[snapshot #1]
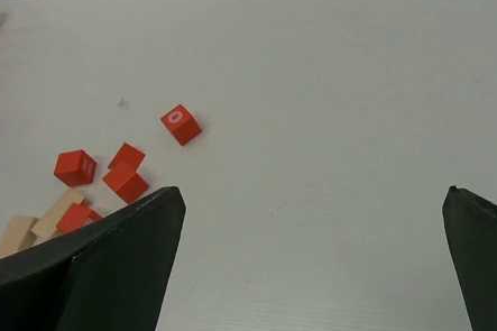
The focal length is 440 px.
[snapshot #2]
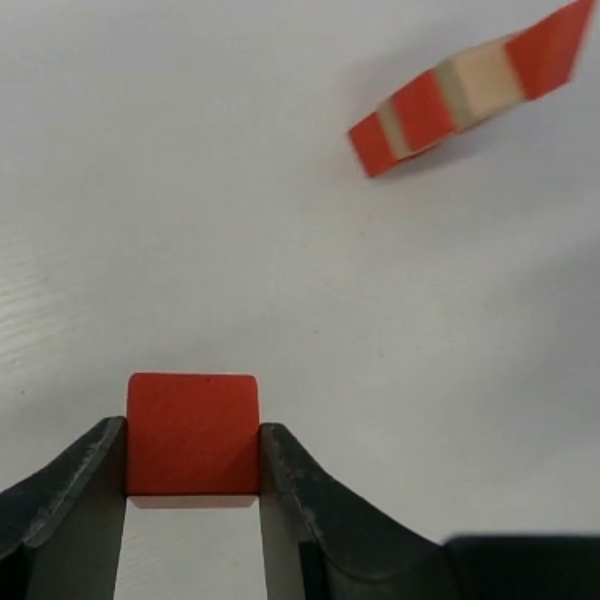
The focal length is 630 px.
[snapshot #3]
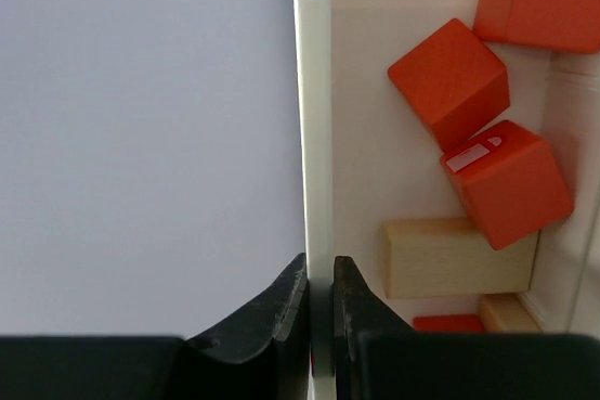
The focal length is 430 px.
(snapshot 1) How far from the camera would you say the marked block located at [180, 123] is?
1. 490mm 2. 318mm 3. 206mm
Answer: 1
